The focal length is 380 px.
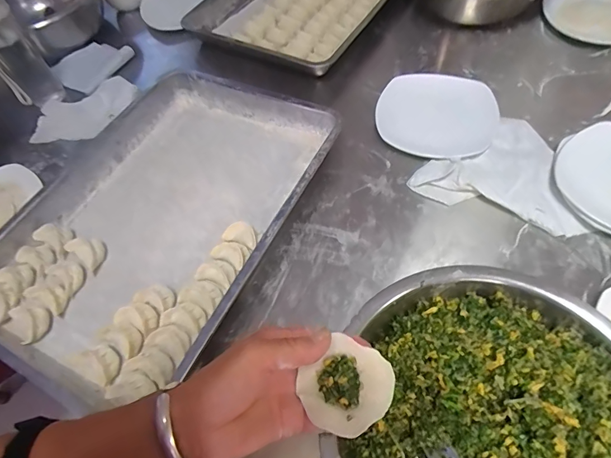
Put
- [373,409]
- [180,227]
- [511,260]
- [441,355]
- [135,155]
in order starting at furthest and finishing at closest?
1. [135,155]
2. [180,227]
3. [511,260]
4. [441,355]
5. [373,409]

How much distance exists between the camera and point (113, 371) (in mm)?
435

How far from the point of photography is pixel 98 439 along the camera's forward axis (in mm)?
252

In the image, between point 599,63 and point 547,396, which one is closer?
point 547,396

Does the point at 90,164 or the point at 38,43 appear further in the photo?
the point at 38,43

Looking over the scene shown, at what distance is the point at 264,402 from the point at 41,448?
0.153 meters

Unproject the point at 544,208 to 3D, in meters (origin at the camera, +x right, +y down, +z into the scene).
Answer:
(0.313, -0.027, 0.503)

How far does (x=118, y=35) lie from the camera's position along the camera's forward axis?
2.846ft

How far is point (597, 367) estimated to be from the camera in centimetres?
33.4

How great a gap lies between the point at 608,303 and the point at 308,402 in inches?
14.18

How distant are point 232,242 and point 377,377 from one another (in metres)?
0.276

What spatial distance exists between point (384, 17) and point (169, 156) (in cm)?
54.1

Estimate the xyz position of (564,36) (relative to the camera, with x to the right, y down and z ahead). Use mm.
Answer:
(490, -364, 728)

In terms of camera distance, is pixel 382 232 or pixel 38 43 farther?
pixel 38 43

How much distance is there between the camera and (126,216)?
585mm

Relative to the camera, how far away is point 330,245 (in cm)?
51.4

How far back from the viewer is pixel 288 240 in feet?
1.722

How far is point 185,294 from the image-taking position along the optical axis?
0.472 metres

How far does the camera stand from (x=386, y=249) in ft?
1.652

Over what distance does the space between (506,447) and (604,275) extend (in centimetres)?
28.2

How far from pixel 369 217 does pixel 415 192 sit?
78mm

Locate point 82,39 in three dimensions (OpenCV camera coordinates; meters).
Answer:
(-0.485, -0.411, 0.832)

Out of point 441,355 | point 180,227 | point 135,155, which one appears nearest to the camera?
point 441,355
